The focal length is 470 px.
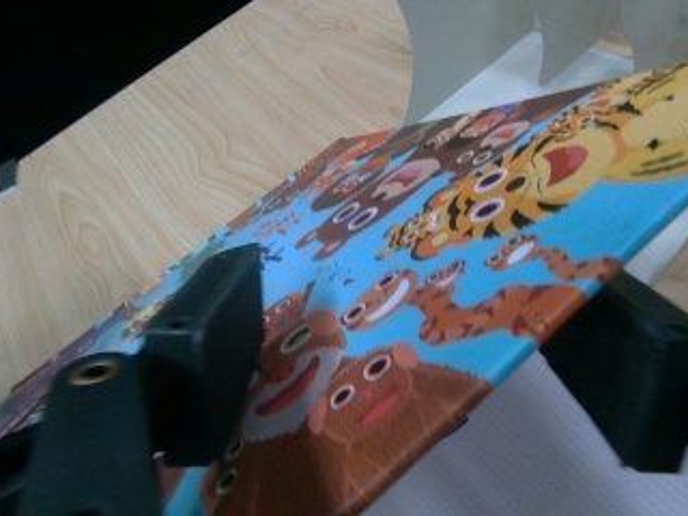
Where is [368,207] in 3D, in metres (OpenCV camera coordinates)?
(0.009, -0.018, 0.170)

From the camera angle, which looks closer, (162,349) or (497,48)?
(162,349)

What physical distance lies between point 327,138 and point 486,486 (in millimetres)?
244

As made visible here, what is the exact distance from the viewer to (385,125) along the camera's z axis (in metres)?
0.33

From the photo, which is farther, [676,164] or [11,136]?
[11,136]

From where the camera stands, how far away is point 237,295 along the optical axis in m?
0.09

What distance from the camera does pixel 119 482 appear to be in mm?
49

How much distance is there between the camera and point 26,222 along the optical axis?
391mm

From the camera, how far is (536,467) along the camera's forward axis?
0.18 m

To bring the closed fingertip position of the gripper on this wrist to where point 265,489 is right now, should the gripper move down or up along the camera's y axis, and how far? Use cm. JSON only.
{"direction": "down", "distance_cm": 2.8}

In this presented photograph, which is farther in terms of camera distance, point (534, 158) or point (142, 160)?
point (142, 160)

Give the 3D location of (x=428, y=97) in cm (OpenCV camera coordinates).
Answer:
(5.7, -10.7, 30.9)

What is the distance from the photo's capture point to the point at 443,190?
0.14 m

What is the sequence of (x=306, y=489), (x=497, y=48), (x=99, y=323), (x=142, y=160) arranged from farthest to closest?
1. (x=142, y=160)
2. (x=497, y=48)
3. (x=99, y=323)
4. (x=306, y=489)

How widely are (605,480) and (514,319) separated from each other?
0.473 ft

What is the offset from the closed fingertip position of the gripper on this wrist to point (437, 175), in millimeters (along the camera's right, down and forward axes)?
(19, -34, 42)

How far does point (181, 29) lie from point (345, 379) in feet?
2.72

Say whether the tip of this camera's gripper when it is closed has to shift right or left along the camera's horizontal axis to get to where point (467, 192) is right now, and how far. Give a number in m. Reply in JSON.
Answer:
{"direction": "right", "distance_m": 0.019}

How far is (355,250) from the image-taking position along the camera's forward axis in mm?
140

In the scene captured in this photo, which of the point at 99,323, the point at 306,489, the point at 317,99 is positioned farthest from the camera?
the point at 317,99

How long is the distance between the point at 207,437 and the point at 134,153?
38.4cm

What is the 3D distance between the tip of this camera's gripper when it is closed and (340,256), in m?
0.04

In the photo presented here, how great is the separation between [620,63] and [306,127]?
0.21 meters

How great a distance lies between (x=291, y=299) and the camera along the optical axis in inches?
5.43

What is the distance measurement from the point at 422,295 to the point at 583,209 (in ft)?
0.10

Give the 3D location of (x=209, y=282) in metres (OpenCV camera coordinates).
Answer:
(-0.025, 0.005, 0.087)

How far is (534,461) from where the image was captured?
7.04 inches
